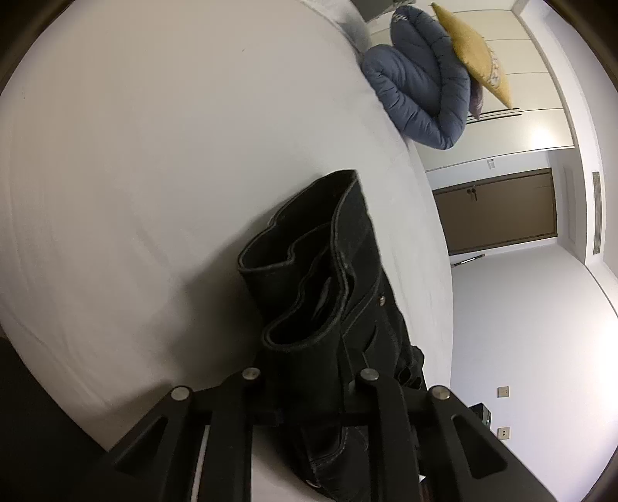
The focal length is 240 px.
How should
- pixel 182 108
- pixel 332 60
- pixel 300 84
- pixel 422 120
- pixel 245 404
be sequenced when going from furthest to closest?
pixel 422 120
pixel 332 60
pixel 300 84
pixel 182 108
pixel 245 404

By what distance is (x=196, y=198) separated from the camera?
10.7cm

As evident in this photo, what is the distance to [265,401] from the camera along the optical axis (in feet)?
0.239

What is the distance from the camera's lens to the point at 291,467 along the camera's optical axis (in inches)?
4.64

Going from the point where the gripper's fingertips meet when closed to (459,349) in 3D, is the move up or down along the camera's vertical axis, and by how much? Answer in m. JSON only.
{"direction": "down", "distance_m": 0.658}

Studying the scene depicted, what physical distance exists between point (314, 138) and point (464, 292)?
101.61 inches

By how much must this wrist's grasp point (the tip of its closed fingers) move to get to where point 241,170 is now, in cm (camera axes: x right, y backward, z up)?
(-4.2, -0.5, 9.3)

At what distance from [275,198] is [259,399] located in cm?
12.4

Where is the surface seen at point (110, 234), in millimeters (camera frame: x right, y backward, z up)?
(-80, -70, 12)

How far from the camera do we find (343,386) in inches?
3.10

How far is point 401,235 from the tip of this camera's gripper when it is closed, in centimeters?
36.3

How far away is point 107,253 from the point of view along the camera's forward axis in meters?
0.068

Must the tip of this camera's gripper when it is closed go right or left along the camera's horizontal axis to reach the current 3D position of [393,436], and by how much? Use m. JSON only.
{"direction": "right", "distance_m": 0.023}

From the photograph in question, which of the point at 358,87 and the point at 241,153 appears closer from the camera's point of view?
the point at 241,153

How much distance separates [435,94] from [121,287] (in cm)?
101.5

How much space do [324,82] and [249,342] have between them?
372 millimetres

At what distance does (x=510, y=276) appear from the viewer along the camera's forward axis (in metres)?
1.954

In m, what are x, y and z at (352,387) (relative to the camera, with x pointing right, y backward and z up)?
(0.015, -0.079, -0.046)

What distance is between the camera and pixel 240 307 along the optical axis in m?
0.119

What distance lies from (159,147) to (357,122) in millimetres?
374

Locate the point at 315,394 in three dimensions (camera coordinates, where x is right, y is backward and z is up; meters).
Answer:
(0.002, -0.075, -0.046)

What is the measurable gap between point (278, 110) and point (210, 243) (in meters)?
0.144

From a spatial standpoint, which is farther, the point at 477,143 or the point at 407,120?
the point at 477,143

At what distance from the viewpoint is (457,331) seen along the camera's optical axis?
1776 mm

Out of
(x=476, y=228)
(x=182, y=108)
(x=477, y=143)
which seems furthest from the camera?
(x=476, y=228)

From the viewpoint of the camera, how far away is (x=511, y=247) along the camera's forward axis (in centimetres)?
229.4
